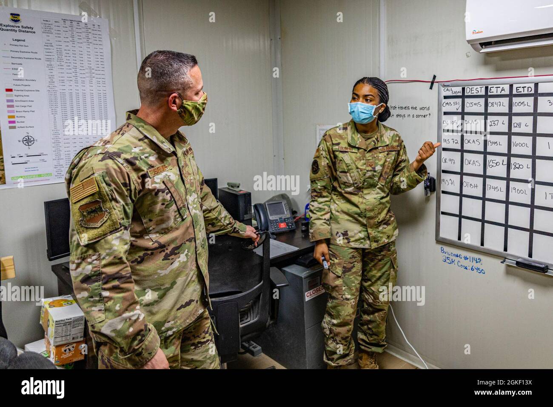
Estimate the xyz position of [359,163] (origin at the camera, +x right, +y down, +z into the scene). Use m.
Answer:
(0.43, -0.21, 2.16)

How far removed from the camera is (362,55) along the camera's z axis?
2.53m

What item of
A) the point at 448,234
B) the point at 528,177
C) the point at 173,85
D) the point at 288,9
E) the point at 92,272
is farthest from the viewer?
the point at 288,9

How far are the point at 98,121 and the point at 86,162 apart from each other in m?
1.27

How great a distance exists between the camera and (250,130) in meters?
3.09

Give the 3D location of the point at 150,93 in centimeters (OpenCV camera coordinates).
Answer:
(-41, -35, 134)

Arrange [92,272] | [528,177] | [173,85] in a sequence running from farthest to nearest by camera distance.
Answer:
[528,177]
[173,85]
[92,272]

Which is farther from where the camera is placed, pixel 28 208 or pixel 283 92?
pixel 283 92

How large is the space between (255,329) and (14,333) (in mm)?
1243

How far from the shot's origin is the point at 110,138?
128 cm

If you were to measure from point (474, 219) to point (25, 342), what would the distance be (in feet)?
7.84

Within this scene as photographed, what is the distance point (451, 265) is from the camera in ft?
7.39

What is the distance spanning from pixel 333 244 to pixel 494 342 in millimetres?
941

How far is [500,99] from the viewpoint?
1914mm

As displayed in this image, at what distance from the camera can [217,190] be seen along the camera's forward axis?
2.74 m

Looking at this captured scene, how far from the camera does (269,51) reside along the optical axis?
3.13 m

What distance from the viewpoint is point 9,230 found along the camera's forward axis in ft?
6.82

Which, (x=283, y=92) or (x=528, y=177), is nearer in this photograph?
(x=528, y=177)

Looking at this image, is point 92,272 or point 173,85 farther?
point 173,85

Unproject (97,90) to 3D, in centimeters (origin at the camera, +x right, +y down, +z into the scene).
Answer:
(-99, -62, 230)

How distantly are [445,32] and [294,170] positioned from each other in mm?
1436

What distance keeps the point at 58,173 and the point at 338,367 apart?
184 centimetres

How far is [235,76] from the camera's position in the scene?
116 inches
